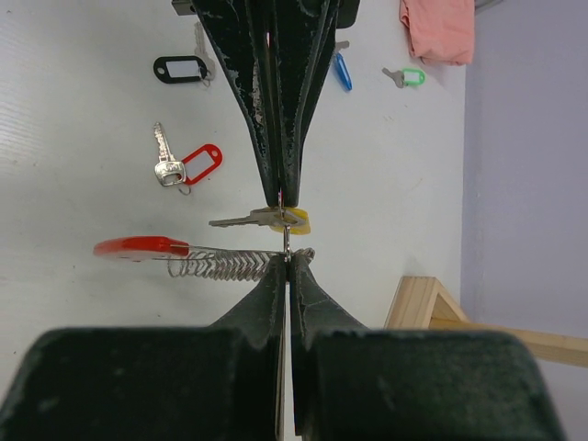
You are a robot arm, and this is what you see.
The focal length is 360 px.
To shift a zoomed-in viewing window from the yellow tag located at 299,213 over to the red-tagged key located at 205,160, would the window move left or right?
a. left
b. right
a
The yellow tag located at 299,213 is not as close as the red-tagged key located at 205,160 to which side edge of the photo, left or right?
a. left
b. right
a
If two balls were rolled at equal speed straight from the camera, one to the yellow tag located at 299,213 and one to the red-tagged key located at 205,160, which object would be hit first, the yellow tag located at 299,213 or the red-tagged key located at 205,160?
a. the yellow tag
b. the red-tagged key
a
